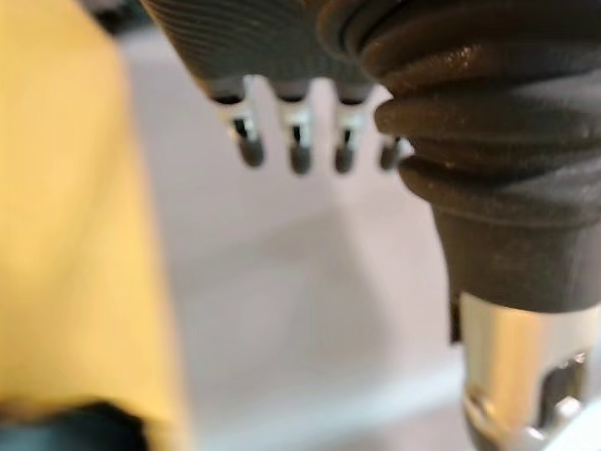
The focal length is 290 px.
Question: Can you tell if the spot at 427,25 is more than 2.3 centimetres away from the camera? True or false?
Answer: true

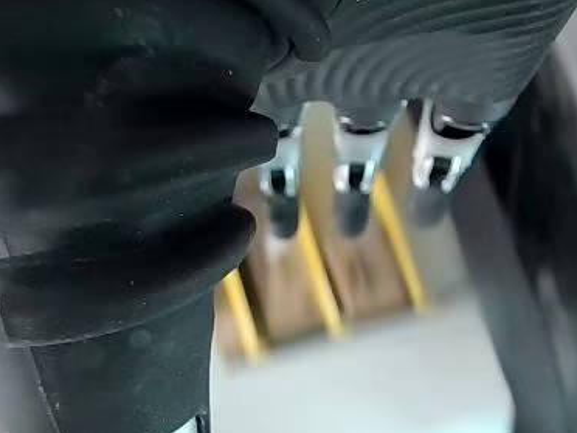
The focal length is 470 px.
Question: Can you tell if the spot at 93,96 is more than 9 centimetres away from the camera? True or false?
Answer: false

